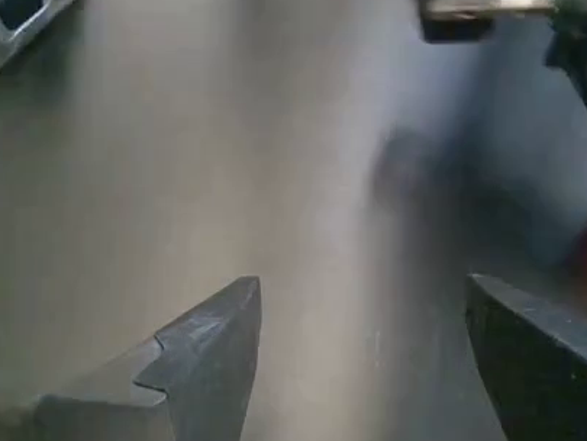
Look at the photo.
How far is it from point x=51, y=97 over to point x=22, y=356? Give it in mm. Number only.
132
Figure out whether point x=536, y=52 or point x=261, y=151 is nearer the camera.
point x=261, y=151
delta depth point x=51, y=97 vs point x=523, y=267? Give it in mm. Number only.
50
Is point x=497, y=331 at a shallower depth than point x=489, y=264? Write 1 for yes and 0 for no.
1
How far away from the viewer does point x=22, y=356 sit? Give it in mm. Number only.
157
